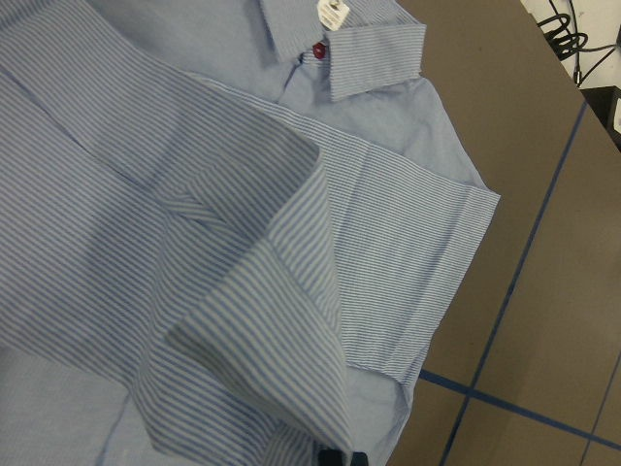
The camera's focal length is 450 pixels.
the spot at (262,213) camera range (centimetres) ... 25
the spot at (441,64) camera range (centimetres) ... 43
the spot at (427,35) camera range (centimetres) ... 41
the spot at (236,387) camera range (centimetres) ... 16
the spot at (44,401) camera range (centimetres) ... 27
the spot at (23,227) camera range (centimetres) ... 25
